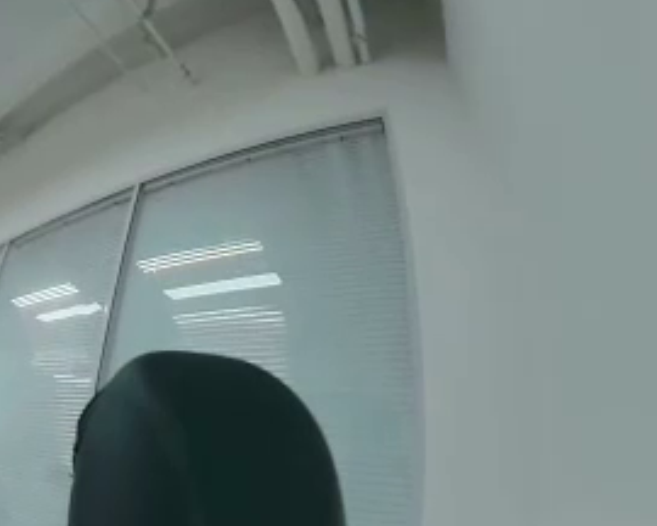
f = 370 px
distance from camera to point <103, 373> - 1.095 m
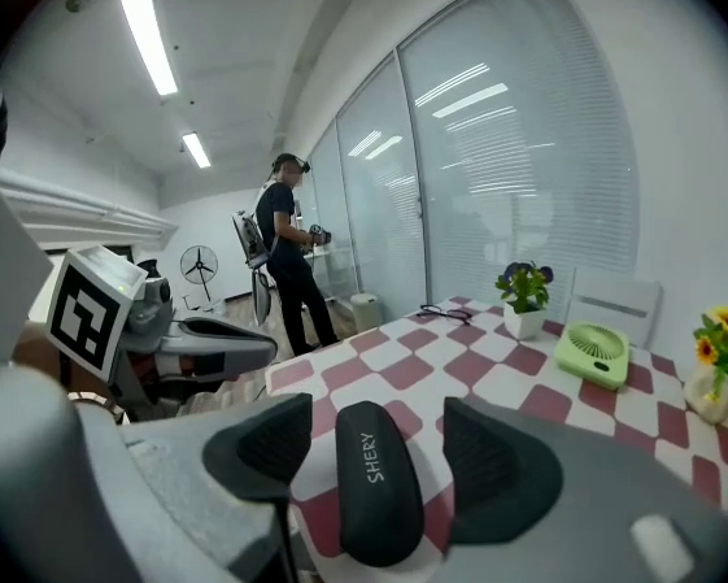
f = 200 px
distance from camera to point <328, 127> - 1.895 m
